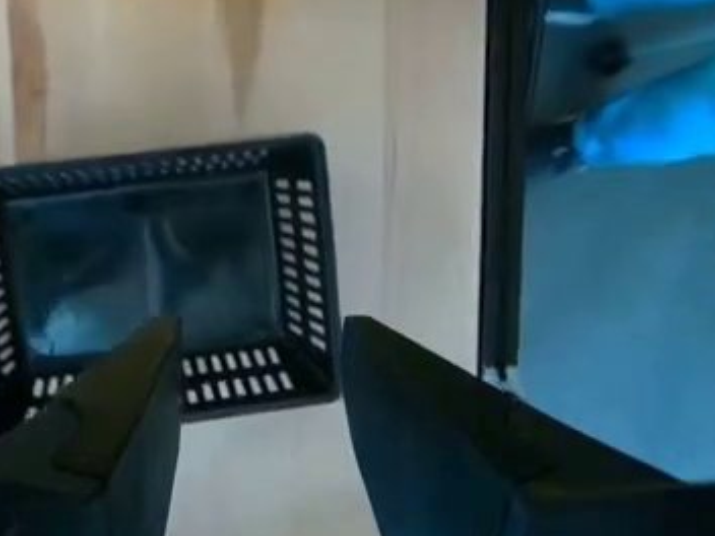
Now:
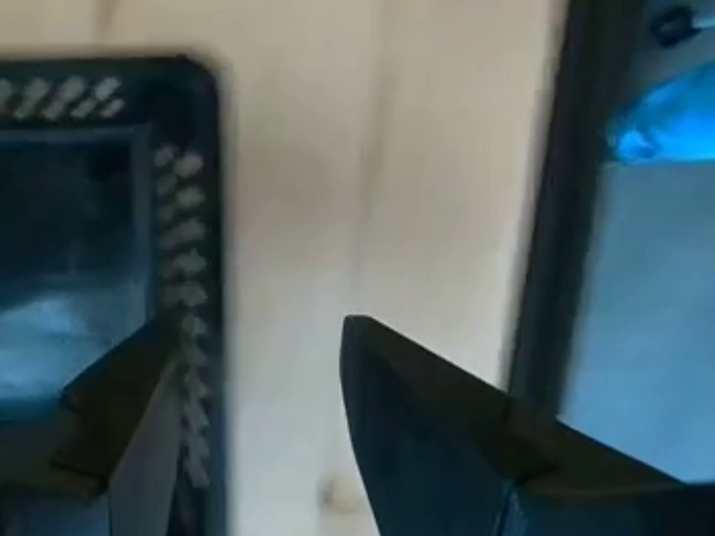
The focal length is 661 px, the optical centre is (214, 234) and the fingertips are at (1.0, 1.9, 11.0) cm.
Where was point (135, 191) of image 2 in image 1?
[262, 211]
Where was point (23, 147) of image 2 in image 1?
[197, 189]
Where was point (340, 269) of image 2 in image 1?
[378, 251]
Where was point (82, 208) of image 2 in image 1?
[231, 221]
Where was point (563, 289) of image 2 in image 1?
[507, 278]
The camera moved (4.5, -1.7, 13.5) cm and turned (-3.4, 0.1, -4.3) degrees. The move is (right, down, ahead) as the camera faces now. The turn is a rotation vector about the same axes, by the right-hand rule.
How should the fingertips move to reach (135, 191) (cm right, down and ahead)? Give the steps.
Same point in image 1: (262, 211)
Lens distortion: small
Without the rotation = (262, 211) rotated by (3.4, -0.1, 4.3) degrees = (264, 175)
Shift in x = 264 - 135 = 129 px
Pixels from centre = 264 - 214 = 50 px
Depth = (focal length · move right - pixels from centre · move ahead) / shift = (661 · 4.5 - 50 · 13.5) / 129 = (2974.5 - 675) / 129 = 2299.5 / 129 = 17.8 cm
Right of the camera = (x - centre x) · depth / focal length = (135 - 214) · 17.8 / 661 = -2.1 cm
Down from the camera = (y - centre y) · depth / focal length = (191 - 234) · 17.8 / 661 = -1.2 cm
Offset = (right, down, depth) - fingertips = (-2.1, -1.2, 17.8) - (1.0, 1.9, 11.0) = (-3.1, -3.1, 6.8) cm
Between the fingers? no
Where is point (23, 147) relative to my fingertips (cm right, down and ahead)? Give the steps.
Same point in image 1: (197, 189)
Lens distortion: small
Without the rotation = (197, 189) rotated by (3.4, -0.1, 4.3) degrees = (201, 148)
Shift in x = 201 - 23 = 178 px
Pixels from centre = 201 - 214 = -13 px
Depth = (focal length · move right - pixels from centre · move ahead) / shift = (661 · 4.5 - (-13) · 13.5) / 178 = (2974.5 - (-175.5)) / 178 = 3150 / 178 = 17.7 cm
Right of the camera = (x - centre x) · depth / focal length = (23 - 214) · 17.7 / 661 = -5.1 cm
Down from the camera = (y - centre y) · depth / focal length = (147 - 234) · 17.7 / 661 = -2.3 cm
Offset = (right, down, depth) - fingertips = (-5.1, -2.3, 17.7) - (1.0, 1.9, 11.0) = (-6.1, -4.2, 6.7) cm
Between the fingers? no
